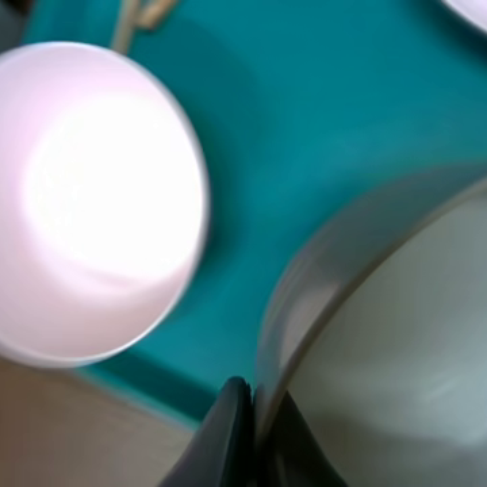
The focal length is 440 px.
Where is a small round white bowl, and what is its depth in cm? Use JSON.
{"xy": [62, 187], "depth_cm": 20.4}
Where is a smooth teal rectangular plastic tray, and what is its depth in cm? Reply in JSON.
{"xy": [342, 94], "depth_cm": 18.8}
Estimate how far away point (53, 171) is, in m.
0.201
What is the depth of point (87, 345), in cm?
16.6
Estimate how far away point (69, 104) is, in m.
0.183
